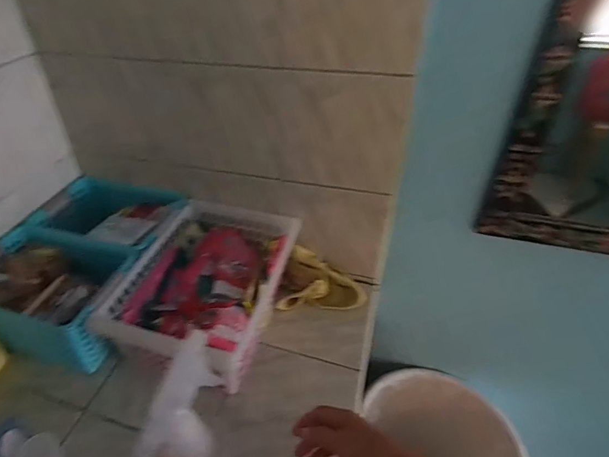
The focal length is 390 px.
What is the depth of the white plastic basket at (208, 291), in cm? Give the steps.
Edge pixels: (299, 219), (223, 388)
Physical size ~ 33.6 cm
Size in pixels = sqrt((299 - 223)**2 + (388 - 219)**2) = 185 px
Distance from the camera = focal length * physical size / size in pixels = 390 * 33.6 / 185 = 70.8 cm
